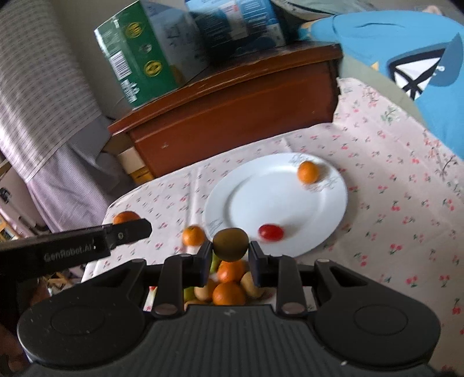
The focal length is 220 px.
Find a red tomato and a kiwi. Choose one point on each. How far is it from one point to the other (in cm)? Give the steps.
Red tomato: pixel (269, 232), depth ≈ 24.6 cm
Kiwi: pixel (229, 242), depth ≈ 13.7 cm
Difference in the image plane ≈ 4.9 cm
Depth difference = 24.6 − 13.7 = 10.9 cm
Total distance = √(difference in the image plane² + depth difference²) = √(4.9² + 10.9²) = 12.0 cm
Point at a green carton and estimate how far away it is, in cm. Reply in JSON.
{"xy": [150, 43], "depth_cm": 29.0}
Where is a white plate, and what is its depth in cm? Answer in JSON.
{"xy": [263, 191], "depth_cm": 32.4}
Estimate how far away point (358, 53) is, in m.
0.244
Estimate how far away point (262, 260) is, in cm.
10.1
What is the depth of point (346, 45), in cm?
26.5
